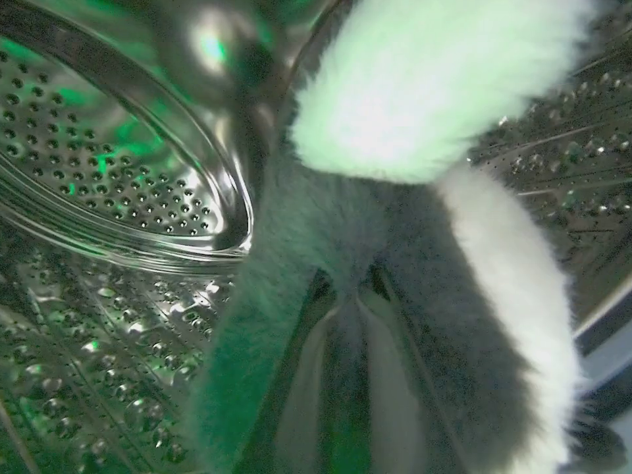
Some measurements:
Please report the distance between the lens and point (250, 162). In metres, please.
about 0.360m
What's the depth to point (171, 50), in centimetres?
about 27.5cm
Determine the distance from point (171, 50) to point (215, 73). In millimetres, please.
about 38mm
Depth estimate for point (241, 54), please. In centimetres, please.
about 28.8cm
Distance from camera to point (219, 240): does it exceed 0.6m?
nope
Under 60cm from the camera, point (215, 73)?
yep
